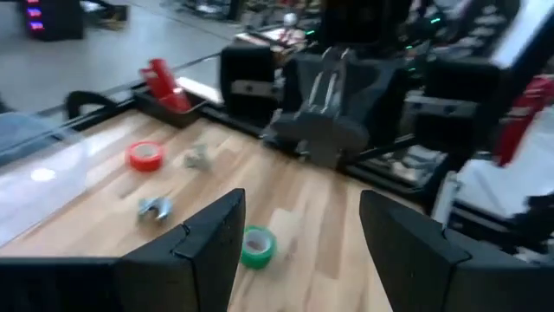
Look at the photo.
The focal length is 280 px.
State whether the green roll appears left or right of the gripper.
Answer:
Left
